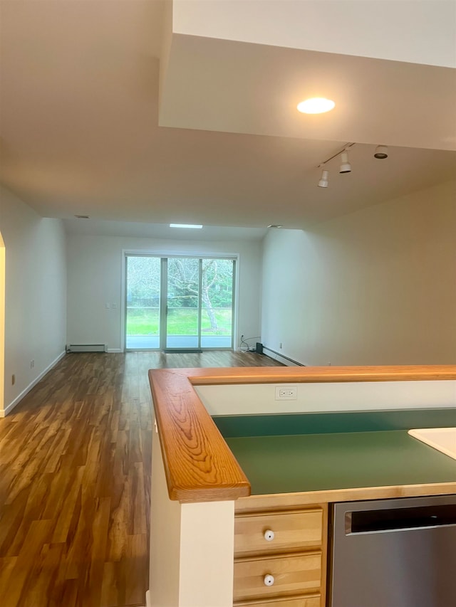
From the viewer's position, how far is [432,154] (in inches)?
107

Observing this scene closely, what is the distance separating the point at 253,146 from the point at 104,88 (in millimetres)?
1059

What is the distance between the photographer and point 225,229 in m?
8.16

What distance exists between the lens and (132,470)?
10.0ft

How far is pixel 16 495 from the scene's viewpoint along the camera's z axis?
2.63m

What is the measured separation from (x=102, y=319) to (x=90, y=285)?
72cm

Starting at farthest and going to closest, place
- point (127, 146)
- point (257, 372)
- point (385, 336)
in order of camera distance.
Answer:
point (385, 336)
point (127, 146)
point (257, 372)

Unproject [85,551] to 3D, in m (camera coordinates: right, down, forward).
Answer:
(-0.74, 1.30, 2.12)

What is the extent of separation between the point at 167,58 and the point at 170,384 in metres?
1.10

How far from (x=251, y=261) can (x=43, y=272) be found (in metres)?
4.49

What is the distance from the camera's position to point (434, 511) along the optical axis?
1.14 meters

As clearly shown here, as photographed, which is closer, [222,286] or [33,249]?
[33,249]

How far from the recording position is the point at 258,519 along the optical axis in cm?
103

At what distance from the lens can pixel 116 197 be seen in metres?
4.26

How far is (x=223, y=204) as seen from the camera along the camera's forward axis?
177 inches

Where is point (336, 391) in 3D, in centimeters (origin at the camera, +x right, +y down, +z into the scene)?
(45, 37, 169)

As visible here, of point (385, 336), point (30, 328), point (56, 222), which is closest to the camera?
point (385, 336)

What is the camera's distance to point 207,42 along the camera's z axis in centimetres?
111

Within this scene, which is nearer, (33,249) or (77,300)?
(33,249)

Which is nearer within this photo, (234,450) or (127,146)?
(234,450)

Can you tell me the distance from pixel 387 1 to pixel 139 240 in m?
7.67

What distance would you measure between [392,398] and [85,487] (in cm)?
216

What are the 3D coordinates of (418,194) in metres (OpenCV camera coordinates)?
(1.73, -0.99, 3.69)
